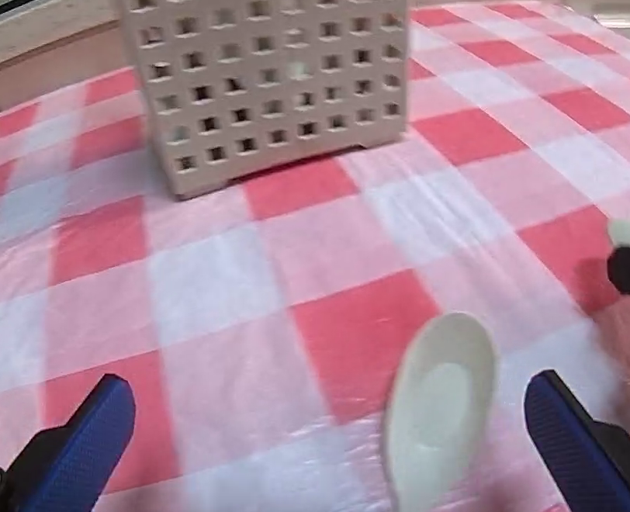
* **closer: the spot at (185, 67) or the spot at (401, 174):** the spot at (185, 67)
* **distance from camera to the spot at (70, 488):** 3in
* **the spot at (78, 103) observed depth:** 15in
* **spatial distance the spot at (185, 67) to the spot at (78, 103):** 10in
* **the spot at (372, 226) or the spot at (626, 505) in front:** the spot at (626, 505)
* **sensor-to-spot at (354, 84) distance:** 10in
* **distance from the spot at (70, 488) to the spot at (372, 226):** 7in
